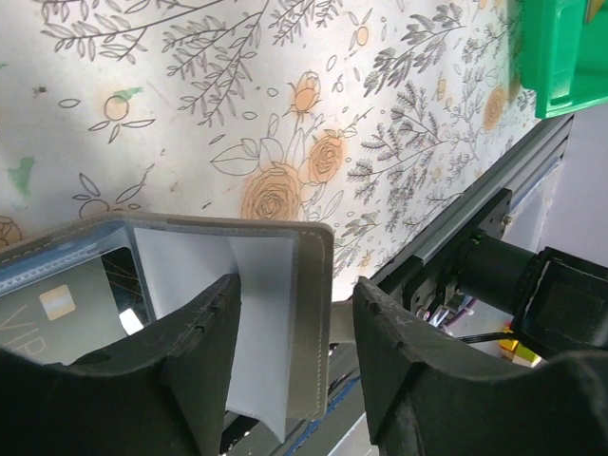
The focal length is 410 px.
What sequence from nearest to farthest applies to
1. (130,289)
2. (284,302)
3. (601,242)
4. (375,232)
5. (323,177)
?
(284,302) < (130,289) < (323,177) < (375,232) < (601,242)

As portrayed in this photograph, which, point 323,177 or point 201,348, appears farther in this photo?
point 323,177

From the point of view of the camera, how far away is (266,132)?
0.186m

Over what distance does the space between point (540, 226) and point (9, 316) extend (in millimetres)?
701

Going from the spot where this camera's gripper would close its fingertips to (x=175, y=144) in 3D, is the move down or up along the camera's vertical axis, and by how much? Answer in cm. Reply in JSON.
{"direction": "up", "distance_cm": 5.2}

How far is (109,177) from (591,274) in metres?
0.352

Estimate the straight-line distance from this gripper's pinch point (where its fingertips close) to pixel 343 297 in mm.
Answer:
144

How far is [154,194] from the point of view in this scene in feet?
0.514

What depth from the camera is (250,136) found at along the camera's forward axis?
18.0 cm

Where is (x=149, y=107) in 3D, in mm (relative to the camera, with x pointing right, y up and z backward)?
(-55, 43, -144)

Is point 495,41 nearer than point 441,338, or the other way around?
point 441,338

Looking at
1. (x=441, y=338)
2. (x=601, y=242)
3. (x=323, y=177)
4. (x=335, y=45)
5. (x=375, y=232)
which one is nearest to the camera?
(x=441, y=338)

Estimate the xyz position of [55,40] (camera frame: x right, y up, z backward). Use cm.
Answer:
(-7.2, 5.5, -11.7)

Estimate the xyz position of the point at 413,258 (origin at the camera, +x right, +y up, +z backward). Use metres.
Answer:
(0.092, -0.026, -0.346)

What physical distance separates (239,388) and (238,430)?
4.52 inches

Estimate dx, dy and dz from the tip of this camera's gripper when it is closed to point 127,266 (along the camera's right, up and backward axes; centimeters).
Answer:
(-6.5, 0.5, -1.0)

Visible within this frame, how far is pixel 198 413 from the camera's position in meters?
0.088

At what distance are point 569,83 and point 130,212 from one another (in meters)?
0.373

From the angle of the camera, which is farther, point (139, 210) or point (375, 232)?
point (375, 232)

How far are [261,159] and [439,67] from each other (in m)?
0.157

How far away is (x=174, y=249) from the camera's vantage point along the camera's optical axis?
149mm

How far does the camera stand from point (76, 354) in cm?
15.6

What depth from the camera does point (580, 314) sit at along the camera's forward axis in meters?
0.314

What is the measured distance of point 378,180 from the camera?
10.54 inches

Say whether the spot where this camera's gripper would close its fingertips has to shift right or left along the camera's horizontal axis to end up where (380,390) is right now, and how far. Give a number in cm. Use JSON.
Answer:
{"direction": "right", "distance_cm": 2.2}

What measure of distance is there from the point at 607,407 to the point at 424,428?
38mm

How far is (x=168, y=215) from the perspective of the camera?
0.149 metres
